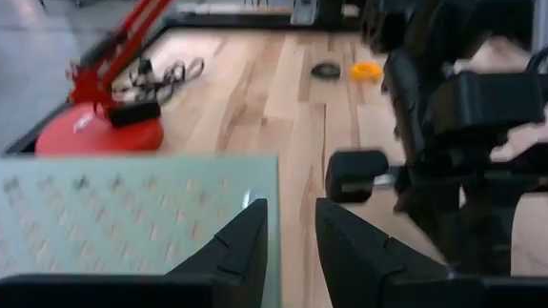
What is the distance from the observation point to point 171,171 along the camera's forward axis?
0.437 feet

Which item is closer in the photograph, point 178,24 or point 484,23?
point 484,23

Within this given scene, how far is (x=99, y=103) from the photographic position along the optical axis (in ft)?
1.212

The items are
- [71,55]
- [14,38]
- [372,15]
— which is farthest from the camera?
[14,38]

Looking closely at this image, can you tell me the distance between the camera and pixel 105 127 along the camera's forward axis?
0.378 meters

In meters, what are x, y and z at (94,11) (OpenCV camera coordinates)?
(-2.289, -1.812, 3.849)

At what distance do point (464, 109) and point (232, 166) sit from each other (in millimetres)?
141

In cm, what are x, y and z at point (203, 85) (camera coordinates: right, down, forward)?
(-11.7, -11.3, 50.6)

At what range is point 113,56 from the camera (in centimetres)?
34.3

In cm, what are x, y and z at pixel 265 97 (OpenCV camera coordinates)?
(-1.4, -8.6, 47.4)

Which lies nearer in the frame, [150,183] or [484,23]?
[150,183]

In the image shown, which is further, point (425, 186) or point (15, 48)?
point (15, 48)

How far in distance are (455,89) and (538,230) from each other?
20.2 centimetres

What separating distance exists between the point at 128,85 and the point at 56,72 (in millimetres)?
2765

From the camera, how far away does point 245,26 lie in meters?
0.690

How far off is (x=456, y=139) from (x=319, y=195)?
0.147 metres

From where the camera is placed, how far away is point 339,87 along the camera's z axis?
492 mm

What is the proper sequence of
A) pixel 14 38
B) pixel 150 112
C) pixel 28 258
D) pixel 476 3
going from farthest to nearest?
pixel 14 38 → pixel 150 112 → pixel 476 3 → pixel 28 258

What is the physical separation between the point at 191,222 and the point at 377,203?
9.44 inches

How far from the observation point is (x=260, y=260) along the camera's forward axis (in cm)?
7.7

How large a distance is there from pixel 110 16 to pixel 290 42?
3.971m

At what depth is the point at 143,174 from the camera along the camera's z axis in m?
0.132

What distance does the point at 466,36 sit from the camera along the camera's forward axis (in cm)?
21.8
